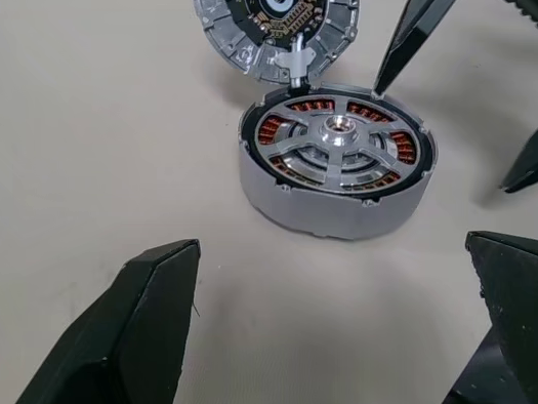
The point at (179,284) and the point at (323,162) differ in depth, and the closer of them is the point at (179,284).
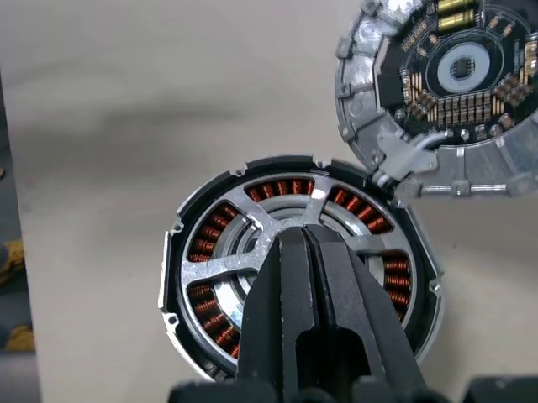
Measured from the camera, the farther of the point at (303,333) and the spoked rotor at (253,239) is the spoked rotor at (253,239).
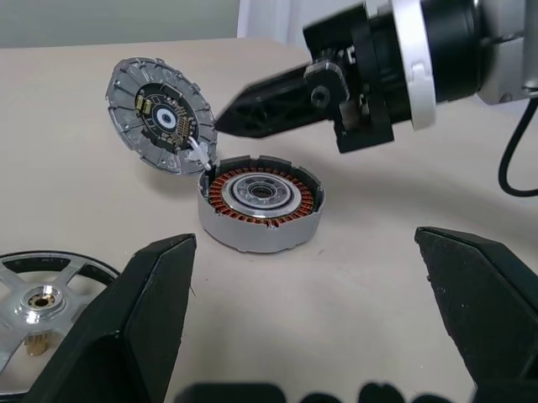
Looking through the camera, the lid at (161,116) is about 22.1 centimetres away.
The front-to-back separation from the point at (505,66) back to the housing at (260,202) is 8.1 centimetres.
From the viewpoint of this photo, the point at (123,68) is 19.9 centimetres away.
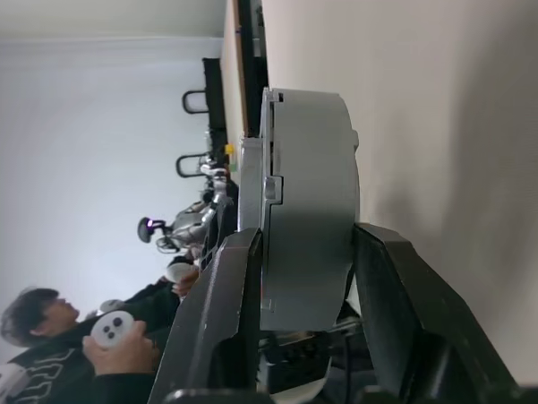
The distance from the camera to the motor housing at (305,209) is 9.6 centimetres.
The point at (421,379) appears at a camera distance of 6.5 centimetres.
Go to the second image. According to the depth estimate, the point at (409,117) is 10.9 centimetres from the camera.
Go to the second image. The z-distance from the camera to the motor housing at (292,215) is 11.7 centimetres.
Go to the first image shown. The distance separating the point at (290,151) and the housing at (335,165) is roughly 2.1 centimetres.
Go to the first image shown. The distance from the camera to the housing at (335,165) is 17.0 centimetres.
